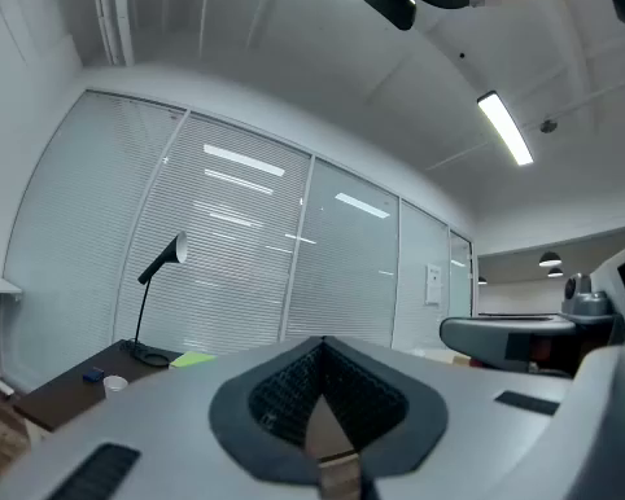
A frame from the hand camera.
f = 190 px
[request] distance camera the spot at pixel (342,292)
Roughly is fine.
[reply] 1.5 meters, roughly.
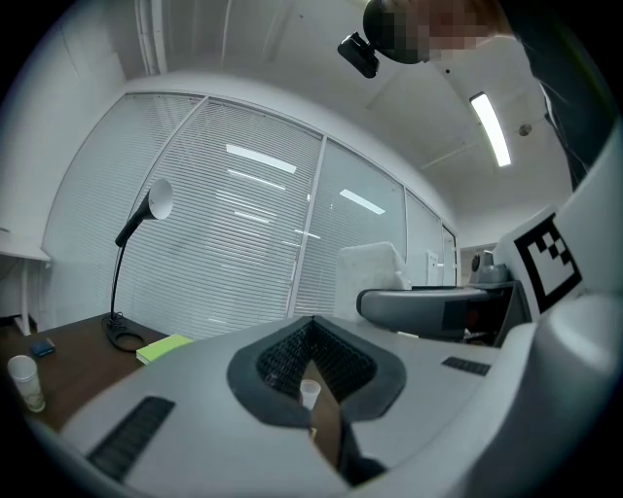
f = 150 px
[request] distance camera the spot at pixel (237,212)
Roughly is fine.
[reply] 0.7 meters, roughly.
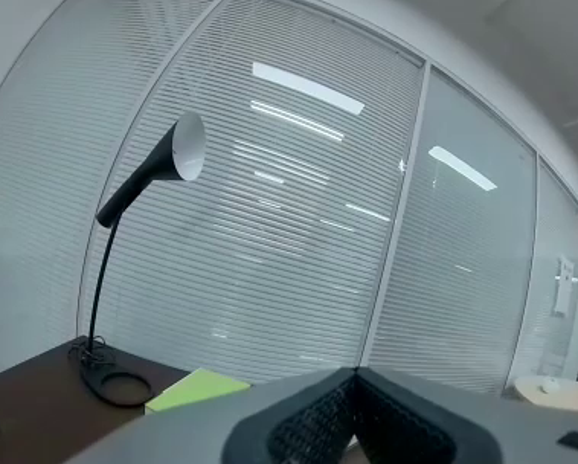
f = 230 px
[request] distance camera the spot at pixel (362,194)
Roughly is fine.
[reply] 0.8 meters, roughly.
